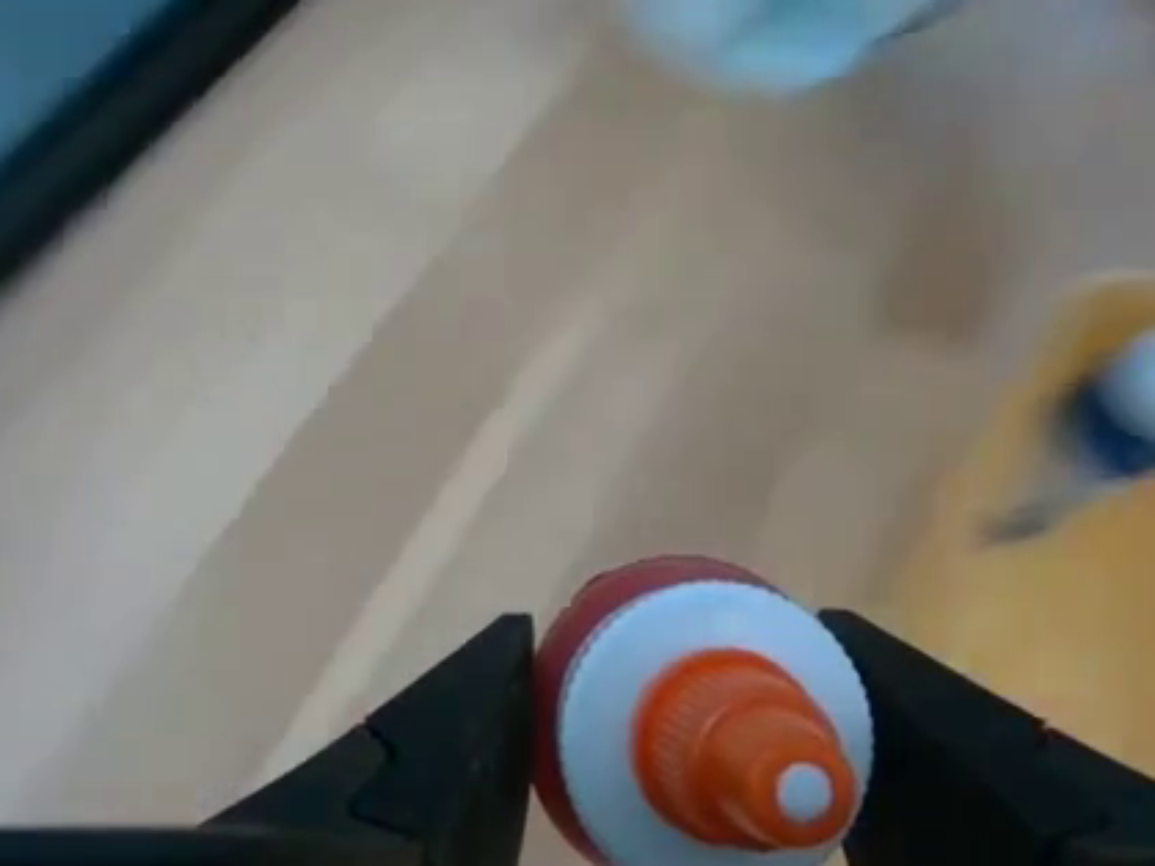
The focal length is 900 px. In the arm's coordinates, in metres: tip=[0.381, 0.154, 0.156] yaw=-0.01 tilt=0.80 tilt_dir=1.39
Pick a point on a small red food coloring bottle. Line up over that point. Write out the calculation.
Small red food coloring bottle: at (704, 732)
Where the gripper would land: (682, 649)
Error right in the picture: about -0.008 m (measured parallel to the ground, though from here the point appears right of the landing spot)
Error up in the picture: about -0.016 m
Picture right, in the arm's axes = (cos(yaw), sin(yaw)) = (cos(-0.01), sin(-0.01)) = (1.000, -0.010)
Picture up, in the arm's axes = (-sin(yaw), cos(yaw)) = (0.010, 1.000)
Move = error right * picture right + error up * picture up = -0.008 * (1.000, -0.010) + (-0.016) * (0.010, 1.000) = (-0.008, -0.016) m
New position = tip + move = (0.381, 0.154) + (-0.008, -0.016) = (0.373, 0.138) m
Distance to move = sqrt((-0.008)^2 + (-0.016)^2) = 0.018 m
Lined up before moving (within 0.02 m)? 0.018 < 0.02, so yes
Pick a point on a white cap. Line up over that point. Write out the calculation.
White cap: at (599, 776)
Where the gripper would land: (682, 649)
Error right in the picture: about -0.015 m
Error up in the picture: about -0.018 m
Picture right, in the arm's axes = (cos(yaw), sin(yaw)) = (cos(-0.01), sin(-0.01)) = (1.000, -0.010)
Picture up, in the arm's axes = (-sin(yaw), cos(yaw)) = (0.010, 1.000)
Move = error right * picture right + error up * picture up = -0.015 * (1.000, -0.010) + (-0.018) * (0.010, 1.000) = (-0.015, -0.018) m
New position = tip + move = (0.381, 0.154) + (-0.015, -0.018) = (0.366, 0.136) m
Distance to move = sqrt((-0.015)^2 + (-0.018)^2) = 0.023 m
Lined up before moving (within 0.02 m)? 0.023 >= 0.02, so no
